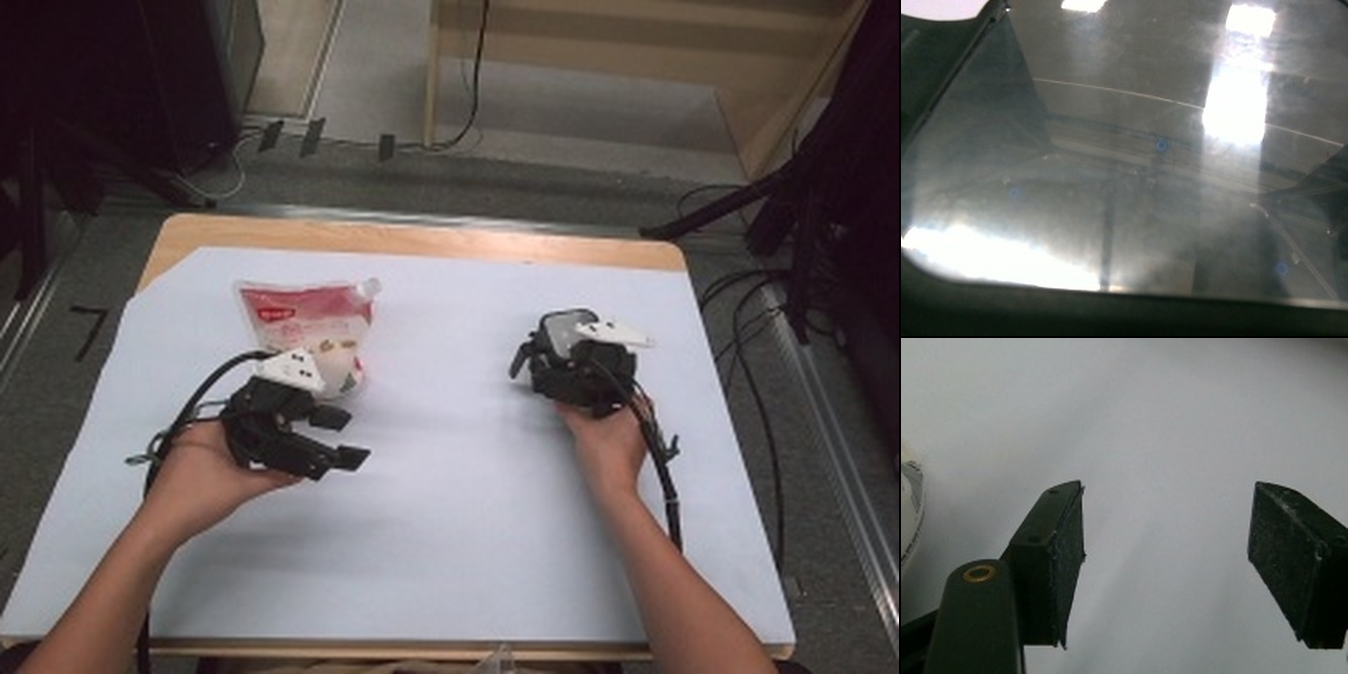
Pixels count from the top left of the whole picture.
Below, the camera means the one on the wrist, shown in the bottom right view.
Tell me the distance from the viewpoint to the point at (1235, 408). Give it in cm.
About 24.8 centimeters from the camera.

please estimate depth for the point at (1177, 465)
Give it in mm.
That's 221 millimeters.

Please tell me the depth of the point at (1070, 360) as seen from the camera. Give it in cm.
It's about 23.9 centimeters away.

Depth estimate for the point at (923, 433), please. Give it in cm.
About 20.0 centimeters.

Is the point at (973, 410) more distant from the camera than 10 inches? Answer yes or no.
No

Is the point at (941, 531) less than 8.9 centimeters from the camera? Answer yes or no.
No

